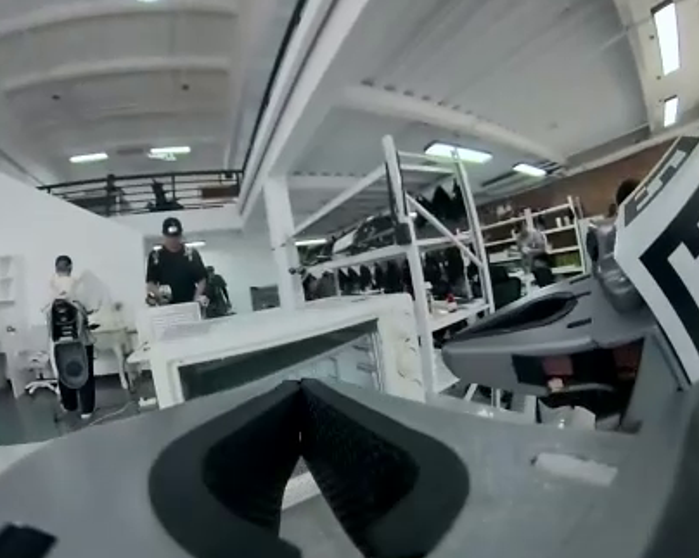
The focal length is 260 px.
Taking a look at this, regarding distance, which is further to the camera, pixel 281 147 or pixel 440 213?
pixel 281 147

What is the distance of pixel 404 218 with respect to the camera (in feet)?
4.106

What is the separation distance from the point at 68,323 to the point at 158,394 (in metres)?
2.579

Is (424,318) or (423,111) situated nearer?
(424,318)

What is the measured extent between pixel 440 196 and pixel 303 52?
1.425 metres

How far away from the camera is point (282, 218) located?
9.916ft

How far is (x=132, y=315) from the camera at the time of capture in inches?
105.17

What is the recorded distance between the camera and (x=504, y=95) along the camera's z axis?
2431mm

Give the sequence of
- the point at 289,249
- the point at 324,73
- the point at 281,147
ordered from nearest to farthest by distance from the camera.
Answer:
the point at 324,73 < the point at 281,147 < the point at 289,249

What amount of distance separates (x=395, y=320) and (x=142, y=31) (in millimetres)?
5503

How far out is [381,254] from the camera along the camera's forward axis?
148.5 cm

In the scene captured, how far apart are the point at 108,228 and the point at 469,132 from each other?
4.817m

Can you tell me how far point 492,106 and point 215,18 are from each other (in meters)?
4.408

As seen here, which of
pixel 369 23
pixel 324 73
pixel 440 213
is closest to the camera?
pixel 369 23

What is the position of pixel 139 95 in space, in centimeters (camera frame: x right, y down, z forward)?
(-412.6, -367.4, 342.9)

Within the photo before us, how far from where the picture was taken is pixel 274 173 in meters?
2.828

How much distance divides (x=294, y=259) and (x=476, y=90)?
2.786 meters

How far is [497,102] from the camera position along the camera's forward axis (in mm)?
2567

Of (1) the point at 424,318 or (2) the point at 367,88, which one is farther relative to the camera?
(2) the point at 367,88

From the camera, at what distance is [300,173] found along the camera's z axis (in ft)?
11.838

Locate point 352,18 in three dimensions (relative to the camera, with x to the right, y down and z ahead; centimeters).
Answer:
(7.8, -141.7, 104.1)

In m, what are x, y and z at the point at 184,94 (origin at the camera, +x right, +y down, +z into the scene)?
(-3.311, -3.827, 3.909)

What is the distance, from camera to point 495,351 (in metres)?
0.138
